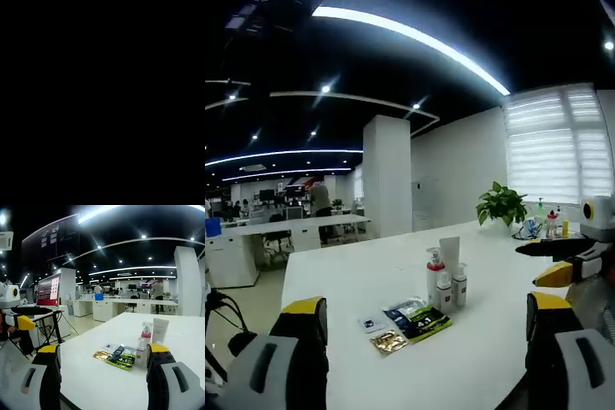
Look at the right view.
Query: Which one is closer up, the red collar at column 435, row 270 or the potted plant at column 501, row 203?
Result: red collar
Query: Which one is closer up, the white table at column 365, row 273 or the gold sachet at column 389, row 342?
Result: gold sachet
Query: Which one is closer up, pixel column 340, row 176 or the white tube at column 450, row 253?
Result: white tube at column 450, row 253
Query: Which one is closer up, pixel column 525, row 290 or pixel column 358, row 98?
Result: pixel column 525, row 290
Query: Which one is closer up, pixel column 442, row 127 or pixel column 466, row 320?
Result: pixel column 466, row 320
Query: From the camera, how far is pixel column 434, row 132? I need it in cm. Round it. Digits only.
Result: 379
